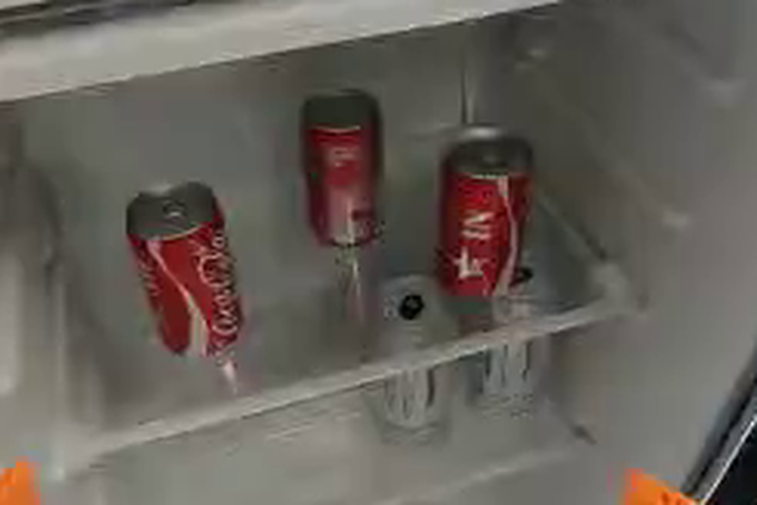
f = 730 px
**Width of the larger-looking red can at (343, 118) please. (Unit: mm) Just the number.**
53

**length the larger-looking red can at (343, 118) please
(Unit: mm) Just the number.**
111

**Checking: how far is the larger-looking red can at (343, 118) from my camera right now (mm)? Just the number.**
489

